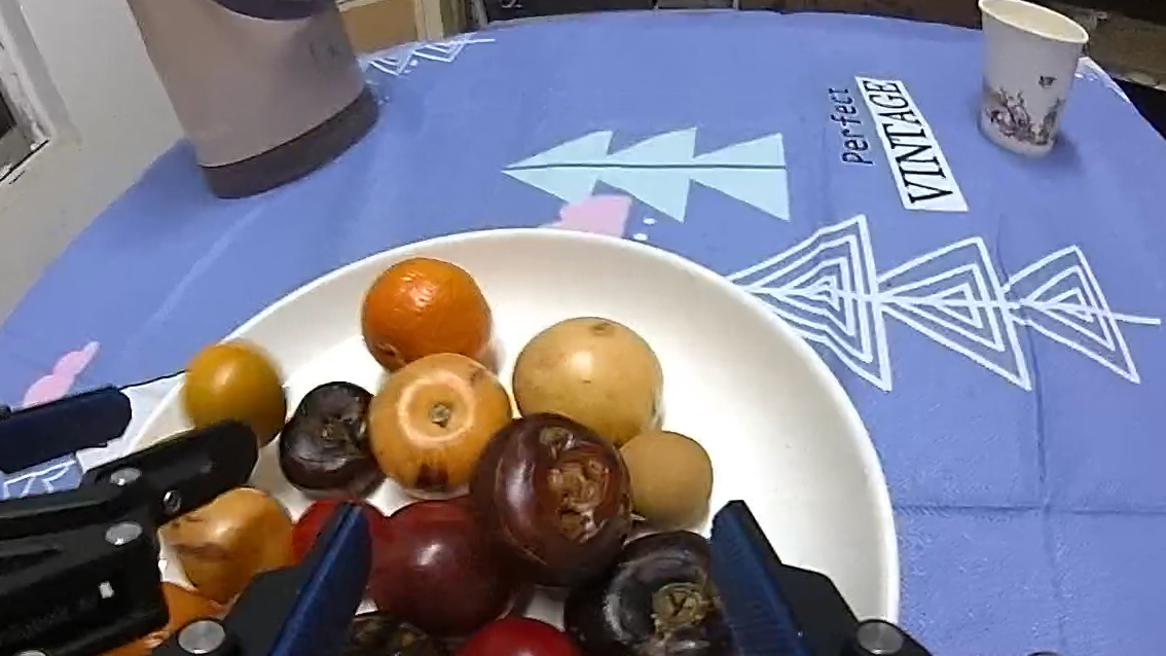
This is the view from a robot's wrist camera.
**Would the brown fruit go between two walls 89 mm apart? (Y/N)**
Y

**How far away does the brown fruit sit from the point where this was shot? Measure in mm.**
about 145 mm

